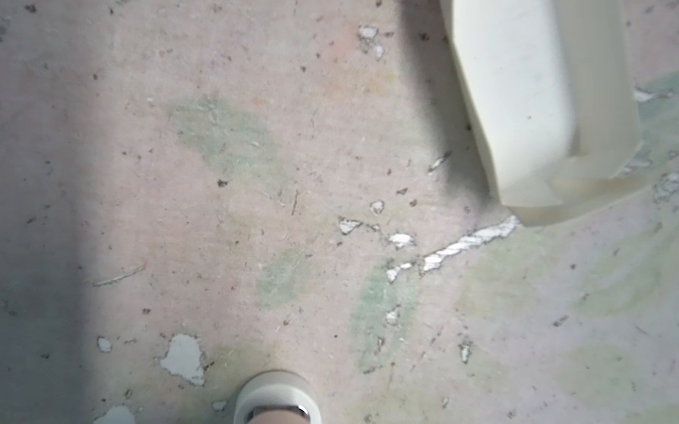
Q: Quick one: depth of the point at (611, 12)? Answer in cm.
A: 11.3 centimeters
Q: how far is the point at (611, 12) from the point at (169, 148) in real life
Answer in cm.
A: 11.8 centimeters
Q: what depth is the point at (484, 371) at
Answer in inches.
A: 4.8 inches
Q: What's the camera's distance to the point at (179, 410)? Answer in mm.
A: 106 millimeters
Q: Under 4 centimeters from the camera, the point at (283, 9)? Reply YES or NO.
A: NO
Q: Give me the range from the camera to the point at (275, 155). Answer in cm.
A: 10.1 centimeters
